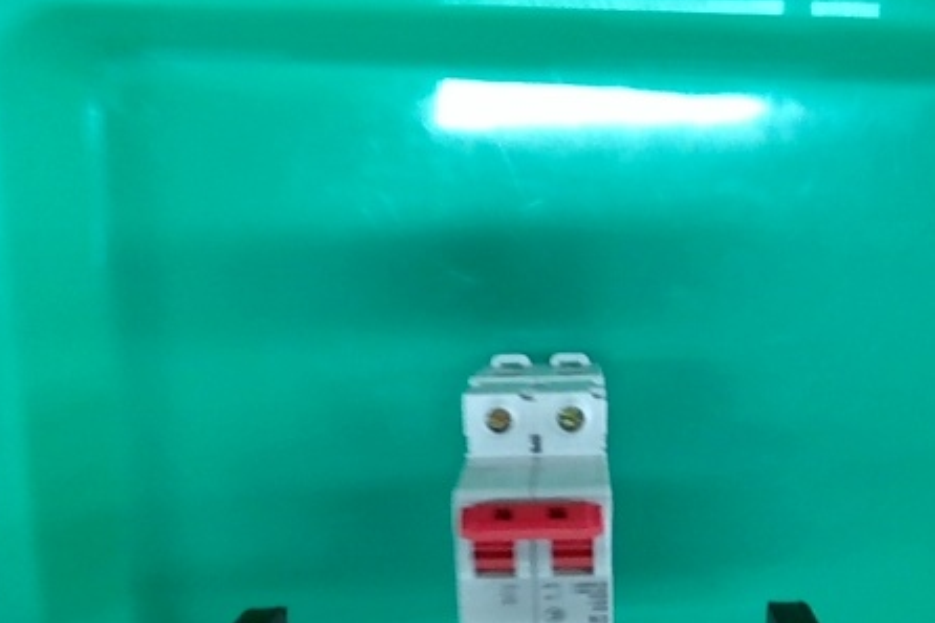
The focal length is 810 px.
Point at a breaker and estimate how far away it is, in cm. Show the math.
Pixel: (531, 500)
Edges: (453, 515), (610, 511)
Apparent size = √((610 − 453)² + (515 − 511)²) = 157 px
True size ≈ 3.5 cm
Distance from the camera = focal length × true size / apparent size = 810 × 3.5 / 157 = 18.1 cm
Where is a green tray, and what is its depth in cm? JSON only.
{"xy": [877, 231], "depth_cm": 23.5}
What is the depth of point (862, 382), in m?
0.243
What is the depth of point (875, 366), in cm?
24.2
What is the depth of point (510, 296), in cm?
23.8
